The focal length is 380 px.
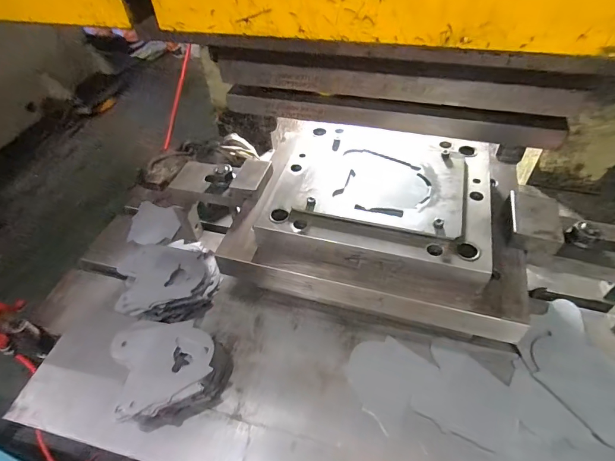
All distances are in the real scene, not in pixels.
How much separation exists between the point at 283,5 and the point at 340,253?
0.352 meters

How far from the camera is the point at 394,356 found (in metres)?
0.599

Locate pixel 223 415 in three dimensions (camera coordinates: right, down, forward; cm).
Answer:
(-12.4, 27.3, 55.5)

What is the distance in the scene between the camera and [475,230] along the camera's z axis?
522 mm

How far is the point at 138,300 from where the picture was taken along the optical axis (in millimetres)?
626

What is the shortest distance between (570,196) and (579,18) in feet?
2.600

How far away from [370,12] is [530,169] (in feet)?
2.609

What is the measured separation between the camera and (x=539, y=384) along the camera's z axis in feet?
1.862

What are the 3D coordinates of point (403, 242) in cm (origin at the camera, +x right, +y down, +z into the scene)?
(12.8, 1.7, 51.3)

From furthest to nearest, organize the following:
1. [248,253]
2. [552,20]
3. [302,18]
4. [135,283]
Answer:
1. [135,283]
2. [248,253]
3. [302,18]
4. [552,20]

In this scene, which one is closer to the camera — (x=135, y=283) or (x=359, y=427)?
(x=359, y=427)

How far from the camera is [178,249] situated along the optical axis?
2.250ft

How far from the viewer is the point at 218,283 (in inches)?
27.40

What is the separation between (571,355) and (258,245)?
1.680 ft

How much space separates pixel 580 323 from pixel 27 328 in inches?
36.81

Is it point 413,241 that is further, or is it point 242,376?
point 242,376

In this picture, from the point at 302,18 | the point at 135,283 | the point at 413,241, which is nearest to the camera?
the point at 302,18

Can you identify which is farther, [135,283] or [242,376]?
[135,283]

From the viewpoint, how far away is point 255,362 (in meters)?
0.602

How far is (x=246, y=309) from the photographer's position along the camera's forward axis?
670mm

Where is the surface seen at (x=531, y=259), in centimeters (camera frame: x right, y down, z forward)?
(32.9, 4.4, 56.5)

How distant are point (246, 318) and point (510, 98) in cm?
51.0

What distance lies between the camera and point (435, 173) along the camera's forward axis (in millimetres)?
588
